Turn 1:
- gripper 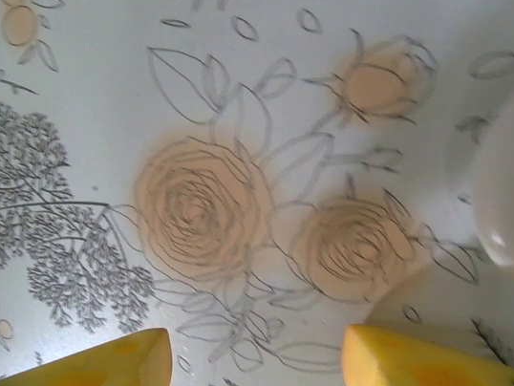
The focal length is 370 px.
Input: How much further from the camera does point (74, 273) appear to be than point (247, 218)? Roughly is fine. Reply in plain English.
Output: 2 centimetres, approximately.
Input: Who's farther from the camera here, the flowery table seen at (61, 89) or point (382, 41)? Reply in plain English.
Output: The flowery table seen at (61, 89) lies farther out.
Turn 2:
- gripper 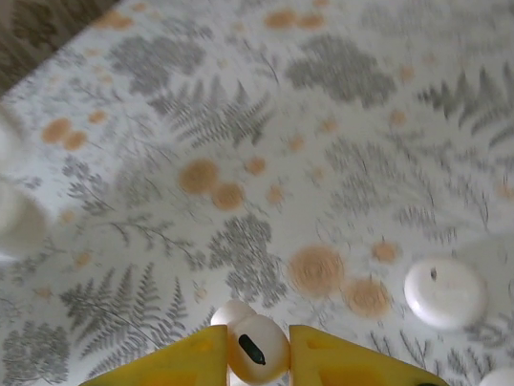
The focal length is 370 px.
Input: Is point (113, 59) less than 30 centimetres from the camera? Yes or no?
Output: No.
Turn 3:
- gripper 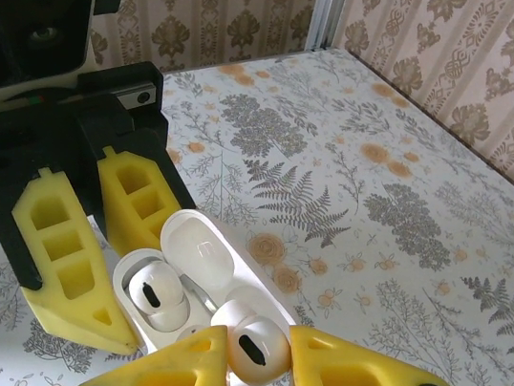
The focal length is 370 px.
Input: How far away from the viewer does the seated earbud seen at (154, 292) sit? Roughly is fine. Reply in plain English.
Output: The depth is 11 centimetres.
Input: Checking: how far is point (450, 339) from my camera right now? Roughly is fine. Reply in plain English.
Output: It's 36 centimetres away.
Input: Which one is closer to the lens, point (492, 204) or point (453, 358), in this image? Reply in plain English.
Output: It looks like point (453, 358) is nearer.
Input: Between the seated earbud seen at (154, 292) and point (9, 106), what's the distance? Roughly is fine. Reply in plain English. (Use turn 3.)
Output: Just about 8 centimetres.
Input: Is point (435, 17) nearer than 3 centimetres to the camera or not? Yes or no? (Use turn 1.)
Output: No.
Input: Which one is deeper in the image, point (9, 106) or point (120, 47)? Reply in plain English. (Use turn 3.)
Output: Point (120, 47) sits farther back.
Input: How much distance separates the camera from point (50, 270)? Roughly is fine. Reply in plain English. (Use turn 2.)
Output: Around 34 centimetres.
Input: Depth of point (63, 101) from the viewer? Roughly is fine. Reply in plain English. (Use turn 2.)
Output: 48 centimetres or so.
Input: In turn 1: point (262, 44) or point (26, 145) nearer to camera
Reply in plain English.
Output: The nearer one is point (262, 44).
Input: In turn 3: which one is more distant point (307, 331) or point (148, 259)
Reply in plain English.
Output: That's point (148, 259).
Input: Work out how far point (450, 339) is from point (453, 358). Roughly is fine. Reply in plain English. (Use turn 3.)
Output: Straight line: 2 centimetres.
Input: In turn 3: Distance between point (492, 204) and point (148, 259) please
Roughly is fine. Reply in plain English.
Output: Close to 52 centimetres.
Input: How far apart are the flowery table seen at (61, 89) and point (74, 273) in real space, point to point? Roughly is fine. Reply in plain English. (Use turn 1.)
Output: 6 centimetres
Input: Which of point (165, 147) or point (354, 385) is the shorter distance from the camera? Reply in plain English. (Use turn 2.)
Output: That would be point (354, 385).
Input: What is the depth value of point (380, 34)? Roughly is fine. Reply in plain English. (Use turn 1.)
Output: I'd say 8 centimetres.
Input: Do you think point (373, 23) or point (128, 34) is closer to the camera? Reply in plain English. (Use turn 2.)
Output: Point (373, 23) is the nearer one.
